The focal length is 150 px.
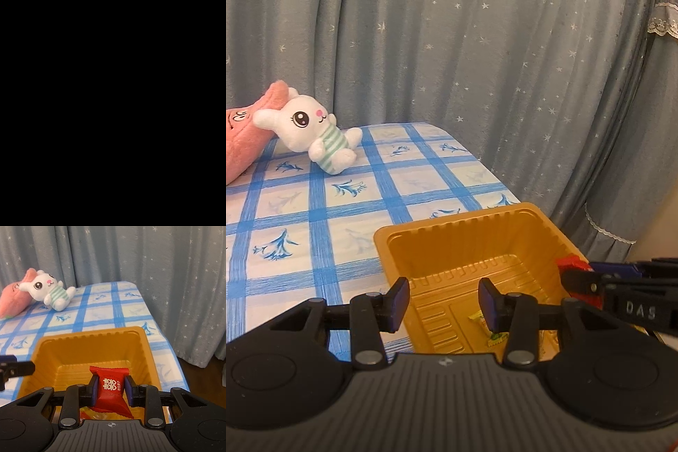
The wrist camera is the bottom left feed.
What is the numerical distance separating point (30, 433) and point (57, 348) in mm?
258

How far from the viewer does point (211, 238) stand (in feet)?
1.76

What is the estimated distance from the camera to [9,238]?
1.576ft

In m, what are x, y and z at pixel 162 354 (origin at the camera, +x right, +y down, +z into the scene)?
(0.106, 0.032, 0.305)

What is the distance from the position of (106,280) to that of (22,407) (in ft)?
2.31

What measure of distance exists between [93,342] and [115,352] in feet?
0.15

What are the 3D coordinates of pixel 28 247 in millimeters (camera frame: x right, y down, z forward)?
(-445, -489, 581)

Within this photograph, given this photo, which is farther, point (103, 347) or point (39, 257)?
point (39, 257)

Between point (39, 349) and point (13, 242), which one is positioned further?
point (13, 242)

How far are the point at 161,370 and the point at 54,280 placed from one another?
0.44 metres

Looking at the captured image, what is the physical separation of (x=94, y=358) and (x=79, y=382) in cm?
5.9

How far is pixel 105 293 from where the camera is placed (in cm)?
56.7

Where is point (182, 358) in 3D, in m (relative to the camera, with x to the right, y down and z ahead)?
(0.588, 0.159, 1.157)

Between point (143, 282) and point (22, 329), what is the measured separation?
0.60 m

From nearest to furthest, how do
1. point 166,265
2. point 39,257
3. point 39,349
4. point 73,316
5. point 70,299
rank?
point 39,349 → point 73,316 → point 70,299 → point 39,257 → point 166,265

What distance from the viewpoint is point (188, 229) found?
543 mm

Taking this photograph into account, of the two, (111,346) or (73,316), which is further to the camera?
(73,316)

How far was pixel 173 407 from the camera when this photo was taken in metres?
0.08

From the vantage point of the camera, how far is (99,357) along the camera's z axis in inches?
11.79

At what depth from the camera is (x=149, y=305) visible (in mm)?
793

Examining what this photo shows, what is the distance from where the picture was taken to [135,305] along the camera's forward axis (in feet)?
1.53

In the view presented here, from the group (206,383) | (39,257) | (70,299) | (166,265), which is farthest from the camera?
(206,383)

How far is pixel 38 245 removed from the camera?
49.9cm
